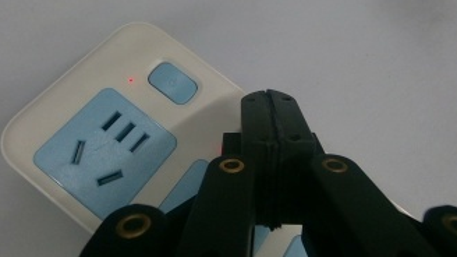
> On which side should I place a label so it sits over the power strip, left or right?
Left
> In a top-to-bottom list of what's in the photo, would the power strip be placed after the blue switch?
Yes
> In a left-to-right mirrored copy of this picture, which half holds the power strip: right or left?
Right
